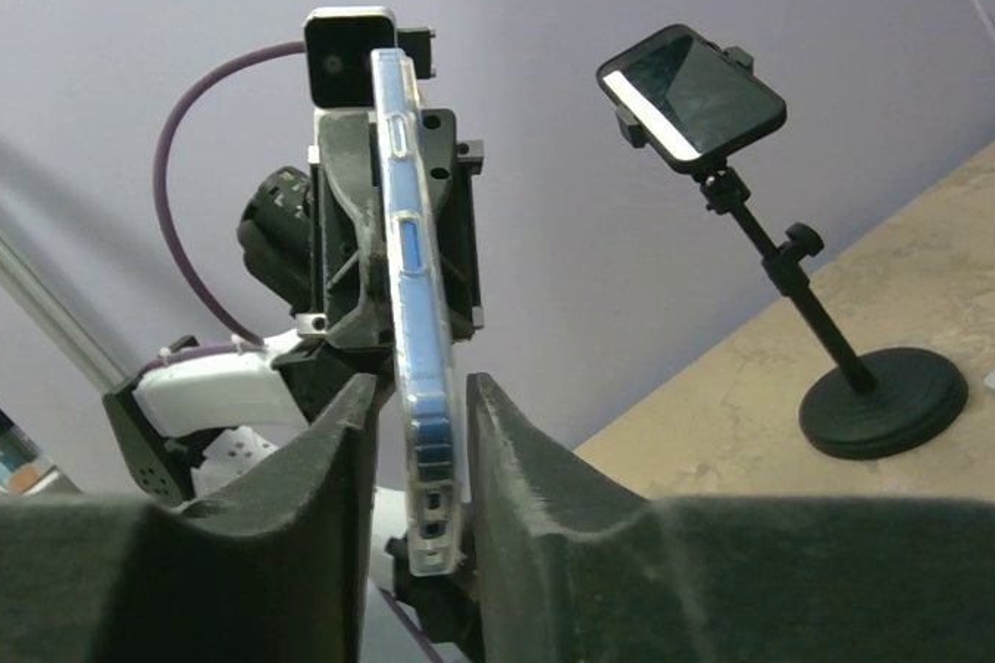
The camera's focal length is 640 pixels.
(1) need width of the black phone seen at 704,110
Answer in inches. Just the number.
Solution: 3.0
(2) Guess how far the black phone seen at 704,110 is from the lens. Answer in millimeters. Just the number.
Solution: 413
